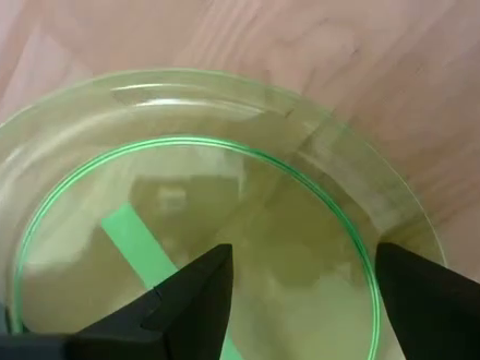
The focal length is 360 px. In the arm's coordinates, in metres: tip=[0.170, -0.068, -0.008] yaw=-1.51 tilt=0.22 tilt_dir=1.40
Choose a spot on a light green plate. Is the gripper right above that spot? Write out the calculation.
Light green plate: at (181, 219)
Where the gripper would land: (306, 251)
Error right in the picture ≈ -0.045 m
Error up in the picture ≈ 0.007 m
Picture right, in the arm's axes = (cos(yaw), sin(yaw)) = (cos(-1.51), sin(-1.51)) = (0.061, -0.998)
Picture up, in the arm's axes = (-sin(yaw), cos(yaw)) = (0.998, 0.061)
Move = error right × picture right + error up × picture up = -0.045 × (0.061, -0.998) + 0.007 × (0.998, 0.061) = (0.004, 0.045) m
Target = tip + move = (0.170, -0.068) + (0.004, 0.045) = (0.174, -0.023) m
Length of the move = √(0.004² + 0.045²) = 0.045 m
Lined up (within 0.02 m)? 0.045 ≥ 0.02, so no
